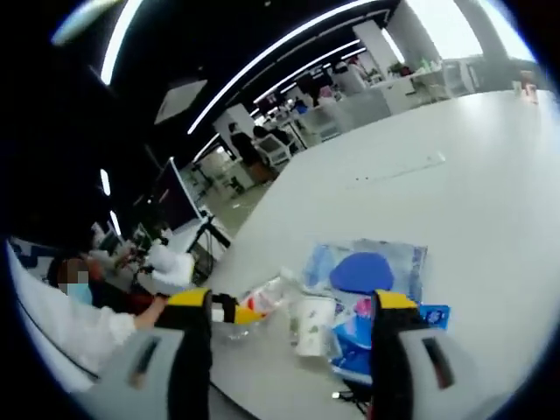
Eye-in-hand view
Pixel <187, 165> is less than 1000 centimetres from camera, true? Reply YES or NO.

YES.

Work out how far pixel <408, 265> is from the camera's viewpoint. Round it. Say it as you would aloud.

Twenty-two centimetres.

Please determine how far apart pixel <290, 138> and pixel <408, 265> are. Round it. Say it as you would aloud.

Three hundred twenty-four centimetres.

